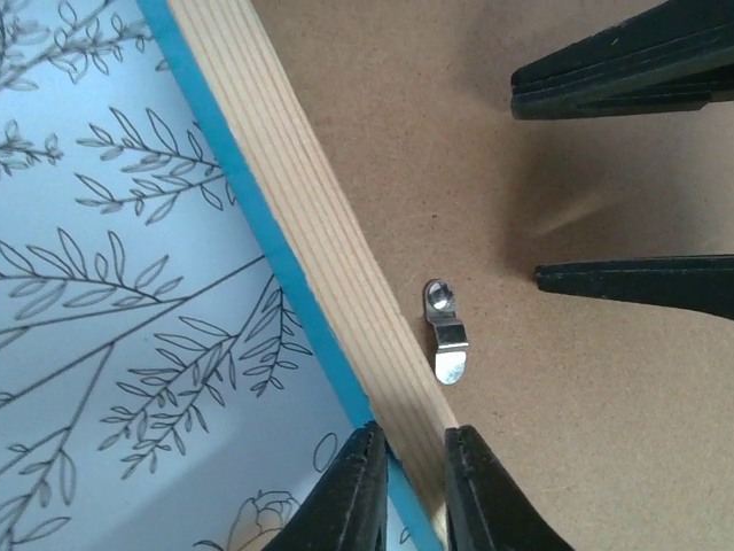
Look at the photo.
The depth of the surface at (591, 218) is 13 centimetres.
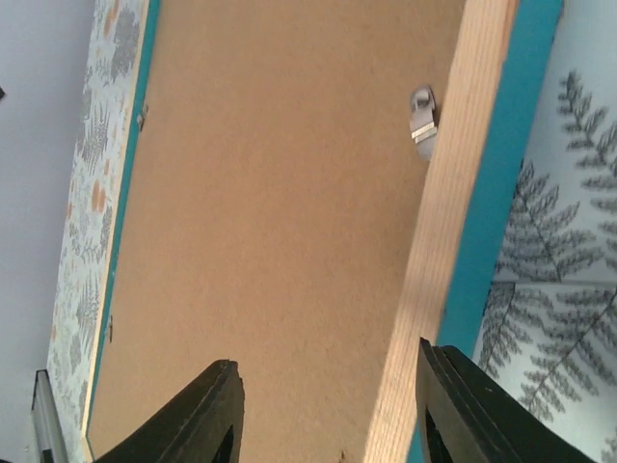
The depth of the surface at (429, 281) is 11 centimetres.
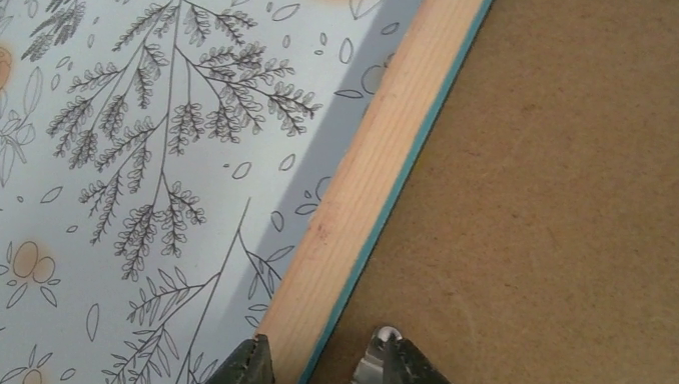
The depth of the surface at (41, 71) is 17 centimetres.
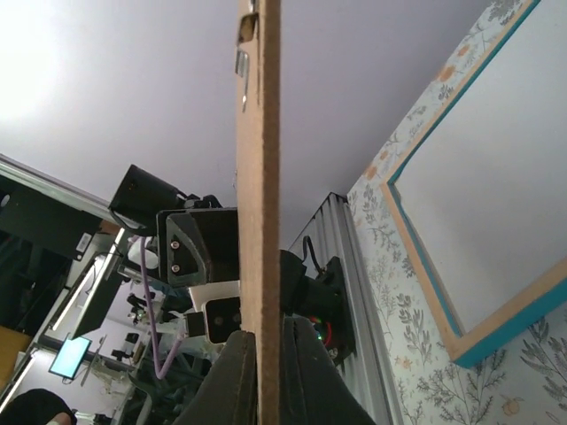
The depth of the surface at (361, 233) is 66 centimetres.
